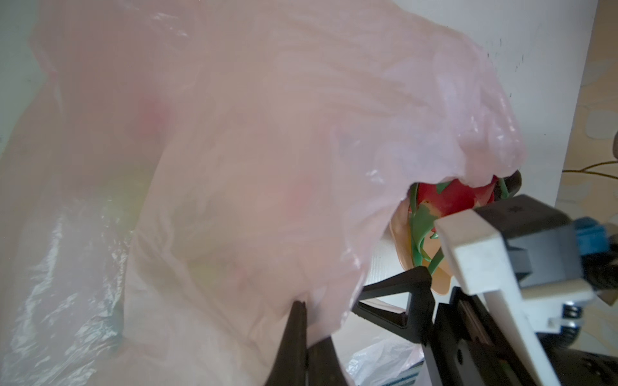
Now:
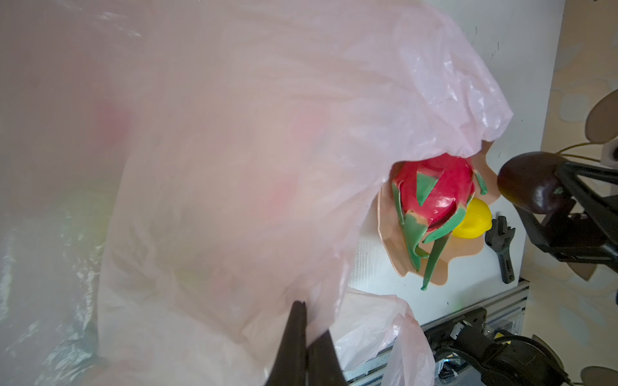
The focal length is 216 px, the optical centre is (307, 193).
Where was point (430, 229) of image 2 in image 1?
moved
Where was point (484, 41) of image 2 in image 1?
[509, 54]
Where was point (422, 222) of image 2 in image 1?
moved
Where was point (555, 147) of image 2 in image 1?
[579, 164]
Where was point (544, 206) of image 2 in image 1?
moved
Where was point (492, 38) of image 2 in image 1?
[517, 51]
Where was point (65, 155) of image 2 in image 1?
[111, 142]
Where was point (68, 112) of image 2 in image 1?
[117, 103]
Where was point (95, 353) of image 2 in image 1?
[120, 332]
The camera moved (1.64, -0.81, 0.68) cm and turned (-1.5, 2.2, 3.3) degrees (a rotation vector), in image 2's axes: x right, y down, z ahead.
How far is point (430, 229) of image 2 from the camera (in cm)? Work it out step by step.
In image 1: it moved, so can't triangulate
Depth: about 30.0 cm
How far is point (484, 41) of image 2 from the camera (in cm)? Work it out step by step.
In image 1: (509, 54)
Lens distortion: small, but non-square pixels can throw off triangulation
Depth: about 39.1 cm
